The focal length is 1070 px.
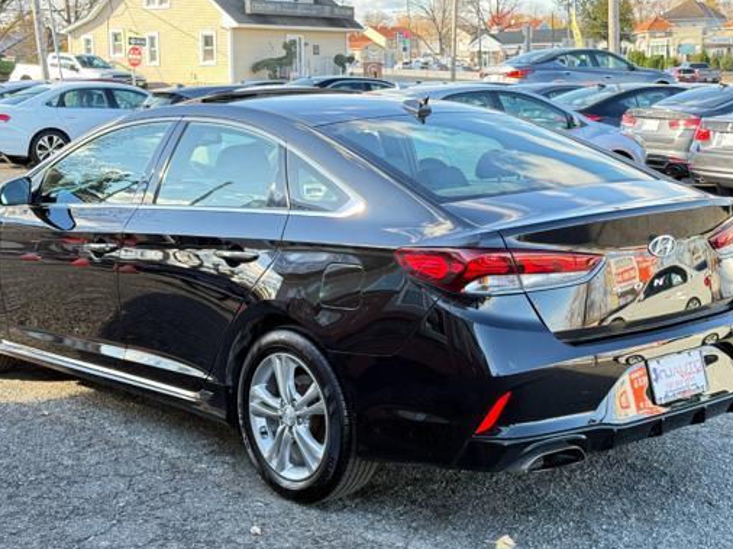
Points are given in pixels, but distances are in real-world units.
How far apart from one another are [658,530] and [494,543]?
24.9 inches

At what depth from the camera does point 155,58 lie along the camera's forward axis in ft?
188

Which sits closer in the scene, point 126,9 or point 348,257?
point 348,257

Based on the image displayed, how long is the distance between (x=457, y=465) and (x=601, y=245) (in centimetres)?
93

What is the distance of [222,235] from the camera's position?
4.47 metres

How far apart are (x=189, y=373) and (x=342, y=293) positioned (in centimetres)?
104

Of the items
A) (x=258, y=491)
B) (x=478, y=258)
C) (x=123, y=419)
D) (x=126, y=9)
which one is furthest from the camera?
(x=126, y=9)

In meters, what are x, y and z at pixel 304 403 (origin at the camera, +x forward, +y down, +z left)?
(4.20, 0.50, 0.24)

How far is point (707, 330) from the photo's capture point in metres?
4.13

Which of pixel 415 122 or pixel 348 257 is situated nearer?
pixel 348 257

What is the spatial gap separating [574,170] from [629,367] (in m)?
1.08

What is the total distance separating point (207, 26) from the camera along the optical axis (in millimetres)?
55089

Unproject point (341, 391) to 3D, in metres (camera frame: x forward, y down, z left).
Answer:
(4.01, 0.44, 0.09)

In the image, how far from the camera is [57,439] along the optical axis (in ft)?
16.4

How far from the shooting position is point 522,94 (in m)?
12.6

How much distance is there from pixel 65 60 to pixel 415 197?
4652cm

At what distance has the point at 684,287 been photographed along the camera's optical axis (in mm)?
4086

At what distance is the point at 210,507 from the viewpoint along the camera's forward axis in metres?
4.24

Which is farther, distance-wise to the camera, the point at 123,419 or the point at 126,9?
the point at 126,9

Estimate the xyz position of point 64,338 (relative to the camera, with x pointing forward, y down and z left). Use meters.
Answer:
(5.36, 0.32, 1.52)

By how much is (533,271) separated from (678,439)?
174cm

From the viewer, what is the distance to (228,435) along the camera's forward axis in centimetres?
512

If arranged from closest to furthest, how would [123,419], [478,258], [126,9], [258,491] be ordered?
[478,258]
[258,491]
[123,419]
[126,9]
